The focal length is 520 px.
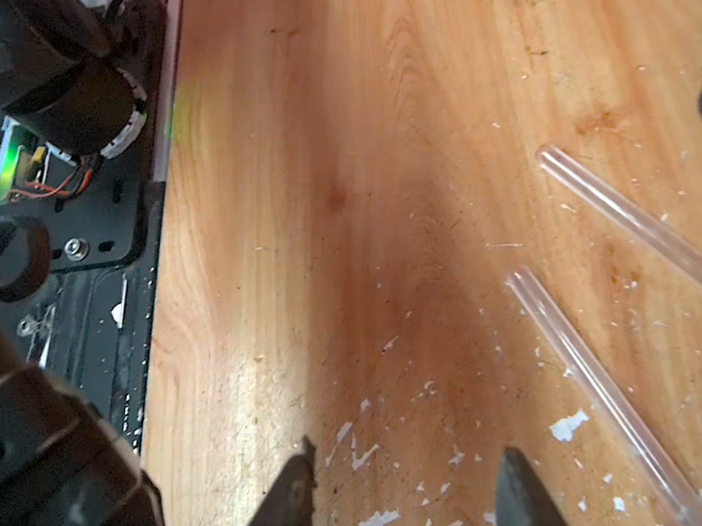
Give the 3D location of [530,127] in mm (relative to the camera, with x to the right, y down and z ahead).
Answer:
(114, -81, 315)

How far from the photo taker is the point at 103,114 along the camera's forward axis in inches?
13.44

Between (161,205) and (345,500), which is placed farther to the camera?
(161,205)

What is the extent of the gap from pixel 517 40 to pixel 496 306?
171 mm

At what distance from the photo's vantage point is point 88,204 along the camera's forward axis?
366 millimetres

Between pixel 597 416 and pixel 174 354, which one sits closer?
pixel 597 416

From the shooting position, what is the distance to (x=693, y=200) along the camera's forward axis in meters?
0.28

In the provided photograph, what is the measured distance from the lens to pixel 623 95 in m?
0.31

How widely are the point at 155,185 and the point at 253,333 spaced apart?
122 millimetres

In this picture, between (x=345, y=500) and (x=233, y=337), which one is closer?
(x=345, y=500)

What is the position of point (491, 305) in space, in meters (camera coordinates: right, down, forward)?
(0.080, 0.021, 0.293)

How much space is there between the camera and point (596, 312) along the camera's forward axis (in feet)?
0.92

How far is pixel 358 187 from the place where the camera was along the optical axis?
33.0cm

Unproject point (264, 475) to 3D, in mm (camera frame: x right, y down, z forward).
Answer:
(-43, 101, 300)

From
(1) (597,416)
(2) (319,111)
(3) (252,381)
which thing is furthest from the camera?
(2) (319,111)

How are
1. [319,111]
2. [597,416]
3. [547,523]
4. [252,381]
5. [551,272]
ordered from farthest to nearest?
1. [319,111]
2. [252,381]
3. [551,272]
4. [597,416]
5. [547,523]

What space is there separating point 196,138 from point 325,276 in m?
0.14

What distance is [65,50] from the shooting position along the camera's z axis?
279 millimetres

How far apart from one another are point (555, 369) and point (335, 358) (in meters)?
0.12

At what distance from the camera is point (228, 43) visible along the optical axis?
386 mm

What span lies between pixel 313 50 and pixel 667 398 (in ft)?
0.98

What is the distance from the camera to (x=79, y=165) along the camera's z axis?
1.226 ft
